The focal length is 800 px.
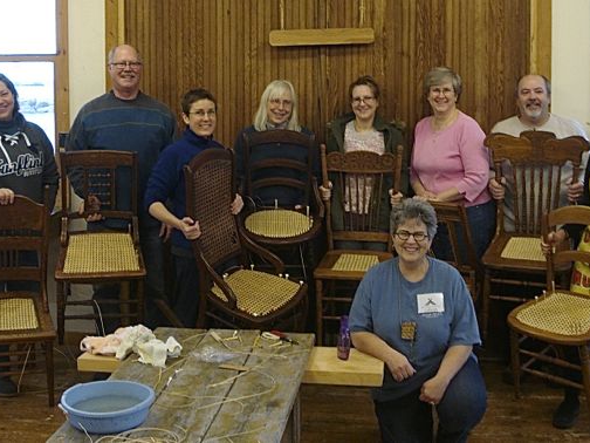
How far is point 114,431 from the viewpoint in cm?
205

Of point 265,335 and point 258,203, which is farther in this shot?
point 258,203

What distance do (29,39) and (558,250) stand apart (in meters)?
3.14

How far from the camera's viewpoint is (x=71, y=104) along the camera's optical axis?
4.60 metres

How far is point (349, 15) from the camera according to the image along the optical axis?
14.3 ft

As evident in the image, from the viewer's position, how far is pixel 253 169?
4172 millimetres

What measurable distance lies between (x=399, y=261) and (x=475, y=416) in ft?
1.95

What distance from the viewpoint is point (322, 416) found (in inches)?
140

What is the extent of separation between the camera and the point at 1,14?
4692 mm

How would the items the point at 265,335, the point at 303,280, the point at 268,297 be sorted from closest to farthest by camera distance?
1. the point at 265,335
2. the point at 268,297
3. the point at 303,280

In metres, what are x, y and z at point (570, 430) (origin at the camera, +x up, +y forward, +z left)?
(-0.87, 3.32, -1.14)

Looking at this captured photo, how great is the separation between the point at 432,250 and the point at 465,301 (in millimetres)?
1281

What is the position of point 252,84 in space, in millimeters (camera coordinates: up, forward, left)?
(760, 4489, 238)

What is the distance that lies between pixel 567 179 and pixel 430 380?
5.48 feet

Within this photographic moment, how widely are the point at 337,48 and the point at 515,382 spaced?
199 cm

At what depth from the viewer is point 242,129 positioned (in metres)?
4.45

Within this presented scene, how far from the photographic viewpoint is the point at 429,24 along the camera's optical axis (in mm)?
4282

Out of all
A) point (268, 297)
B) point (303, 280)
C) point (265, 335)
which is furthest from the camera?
point (303, 280)

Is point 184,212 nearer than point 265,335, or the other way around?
point 265,335

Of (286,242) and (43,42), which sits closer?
(286,242)

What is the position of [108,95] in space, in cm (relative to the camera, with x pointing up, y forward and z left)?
(65, 414, 96)

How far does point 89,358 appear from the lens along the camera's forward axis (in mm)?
2764

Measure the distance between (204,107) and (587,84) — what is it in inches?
78.5
